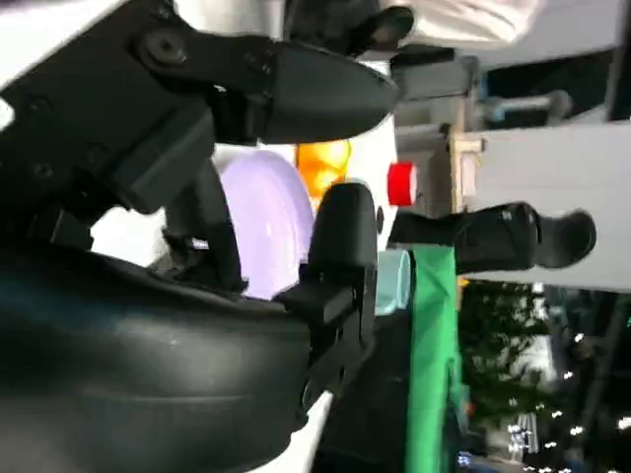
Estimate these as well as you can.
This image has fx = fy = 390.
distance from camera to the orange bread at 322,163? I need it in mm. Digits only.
397
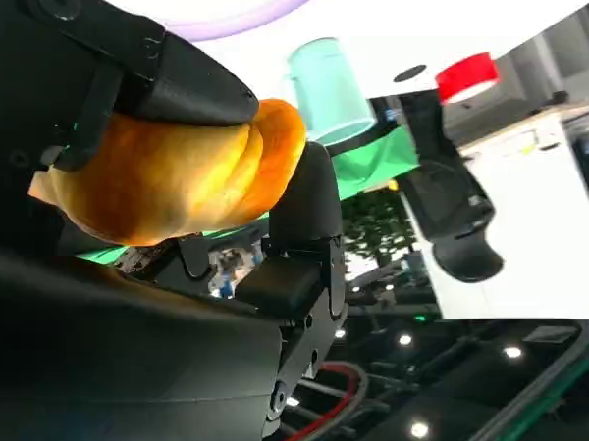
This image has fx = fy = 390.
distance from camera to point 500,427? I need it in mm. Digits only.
2795
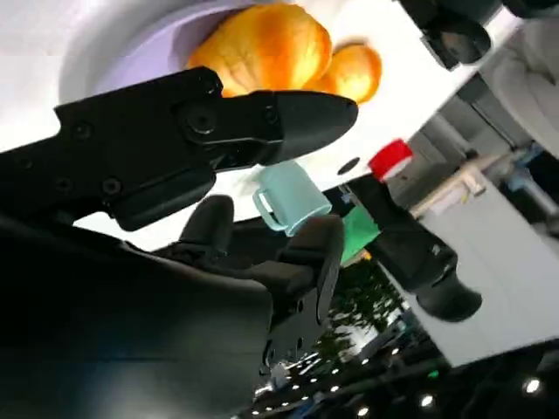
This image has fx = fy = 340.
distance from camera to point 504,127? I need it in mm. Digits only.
1882
